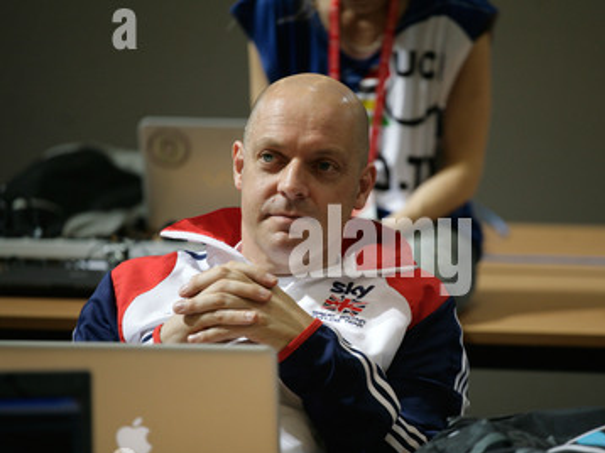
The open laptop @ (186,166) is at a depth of 3.39 meters.
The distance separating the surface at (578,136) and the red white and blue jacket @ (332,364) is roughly 2.67 meters.
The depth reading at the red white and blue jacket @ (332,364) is 2.14 meters.
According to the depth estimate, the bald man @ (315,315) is 2.31 meters from the camera.
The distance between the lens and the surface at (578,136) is 4.64 meters.
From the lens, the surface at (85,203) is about 3.83 meters away.
